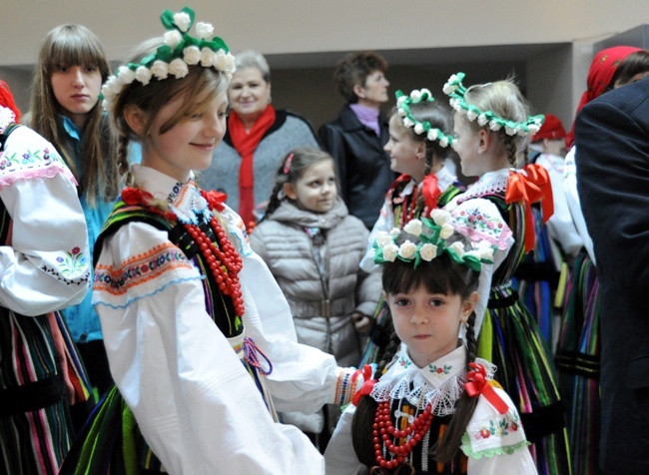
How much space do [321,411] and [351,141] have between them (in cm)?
139

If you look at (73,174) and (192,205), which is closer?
(192,205)

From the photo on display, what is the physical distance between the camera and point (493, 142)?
291 centimetres

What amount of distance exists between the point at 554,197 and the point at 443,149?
0.72 meters

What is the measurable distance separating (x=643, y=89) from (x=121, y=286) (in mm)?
1175

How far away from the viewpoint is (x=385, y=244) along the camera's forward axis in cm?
206

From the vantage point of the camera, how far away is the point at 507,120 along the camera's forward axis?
2.88 m

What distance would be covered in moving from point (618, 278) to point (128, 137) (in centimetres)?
107

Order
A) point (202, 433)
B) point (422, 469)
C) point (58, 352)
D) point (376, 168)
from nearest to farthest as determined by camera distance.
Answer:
point (202, 433) < point (422, 469) < point (58, 352) < point (376, 168)

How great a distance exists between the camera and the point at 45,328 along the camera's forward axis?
229 cm

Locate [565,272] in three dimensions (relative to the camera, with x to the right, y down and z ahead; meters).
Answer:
(1.00, 0.15, 3.68)

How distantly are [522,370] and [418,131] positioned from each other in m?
1.05

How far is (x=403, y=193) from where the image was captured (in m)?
3.46

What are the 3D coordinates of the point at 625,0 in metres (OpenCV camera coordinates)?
(1.57, -1.24, 4.64)

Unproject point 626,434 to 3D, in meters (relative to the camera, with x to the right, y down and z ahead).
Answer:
(0.65, 0.42, 1.90)

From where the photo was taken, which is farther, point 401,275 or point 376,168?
point 376,168

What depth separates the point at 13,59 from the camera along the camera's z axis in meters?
4.75

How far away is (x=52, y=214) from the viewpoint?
215 cm

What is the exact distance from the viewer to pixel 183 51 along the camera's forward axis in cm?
175

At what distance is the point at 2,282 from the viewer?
6.86 ft

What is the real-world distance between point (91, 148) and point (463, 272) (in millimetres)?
1241

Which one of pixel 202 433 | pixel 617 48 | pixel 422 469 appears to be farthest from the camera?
pixel 617 48

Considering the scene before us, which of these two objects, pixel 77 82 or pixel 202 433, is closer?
pixel 202 433
